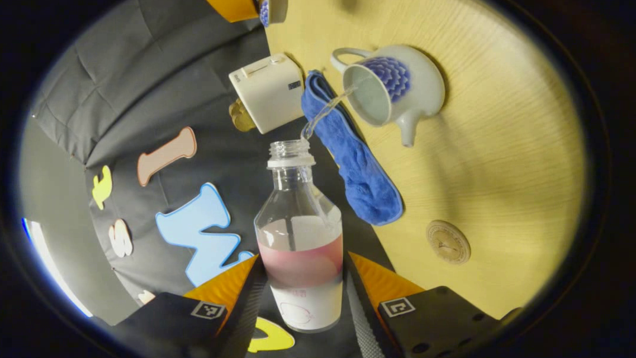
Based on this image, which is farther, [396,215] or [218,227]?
[218,227]

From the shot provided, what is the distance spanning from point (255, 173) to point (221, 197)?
13.1 centimetres

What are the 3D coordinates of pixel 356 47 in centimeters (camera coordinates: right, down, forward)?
(5.5, -18.3, 18.0)

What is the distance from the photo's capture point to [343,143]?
0.353 metres

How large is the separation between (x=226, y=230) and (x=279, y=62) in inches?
20.09

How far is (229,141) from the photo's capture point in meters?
0.474

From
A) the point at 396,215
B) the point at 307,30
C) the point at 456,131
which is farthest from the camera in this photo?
the point at 396,215

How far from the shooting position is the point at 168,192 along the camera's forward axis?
437mm

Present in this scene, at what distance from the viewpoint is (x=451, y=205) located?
0.198 meters

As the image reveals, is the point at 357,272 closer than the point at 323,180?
Yes

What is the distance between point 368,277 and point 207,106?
0.550m

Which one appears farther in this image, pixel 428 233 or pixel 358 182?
pixel 358 182

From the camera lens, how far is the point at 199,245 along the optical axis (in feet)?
1.497

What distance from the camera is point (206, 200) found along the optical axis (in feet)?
1.562

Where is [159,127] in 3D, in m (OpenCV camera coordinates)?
(-0.444, -0.167, 0.381)

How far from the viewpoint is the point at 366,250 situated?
51.3 centimetres

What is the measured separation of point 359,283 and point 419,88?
155 millimetres

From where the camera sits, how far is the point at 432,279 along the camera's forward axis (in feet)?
1.001

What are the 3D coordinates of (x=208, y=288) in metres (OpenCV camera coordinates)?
(-0.058, 0.070, 0.075)

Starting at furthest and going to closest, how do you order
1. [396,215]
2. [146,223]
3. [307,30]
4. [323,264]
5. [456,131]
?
[146,223] > [396,215] > [307,30] > [456,131] > [323,264]

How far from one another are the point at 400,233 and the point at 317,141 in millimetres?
375

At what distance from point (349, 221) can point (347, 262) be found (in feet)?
1.361

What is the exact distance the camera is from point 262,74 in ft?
1.025
